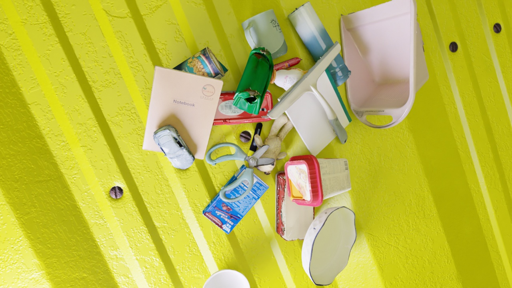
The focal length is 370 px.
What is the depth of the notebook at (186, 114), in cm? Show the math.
Opposite edges: (175, 70), (160, 152)
Actual span ≈ 19.0 cm
Apparent span = √((175 − 160)² + (152 − 70)²) = 83 px
Distance from the camera = focal length × actual span / apparent span = 370 × 19.0 / 83 = 84.7 cm
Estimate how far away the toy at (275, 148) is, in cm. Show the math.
Opposite edges: (291, 130), (256, 168)
Actual span ≈ 12.8 cm
Apparent span = √((291 − 256)² + (168 − 130)²) = 52 px
Distance from the camera = focal length × actual span / apparent span = 370 × 12.8 / 52 = 91.1 cm
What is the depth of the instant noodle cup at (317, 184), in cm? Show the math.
Opposite edges: (286, 180), (350, 180)
Actual span ≈ 14.9 cm
Apparent span = 350 − 286 = 64 px
Distance from the camera = focal length × actual span / apparent span = 370 × 14.9 / 64 = 86.1 cm
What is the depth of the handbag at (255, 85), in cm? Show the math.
Opposite edges: (266, 49), (244, 111)
Actual span ≈ 14.8 cm
Apparent span = √((266 − 244)² + (111 − 49)²) = 66 px
Distance from the camera = focal length × actual span / apparent span = 370 × 14.8 / 66 = 83.0 cm
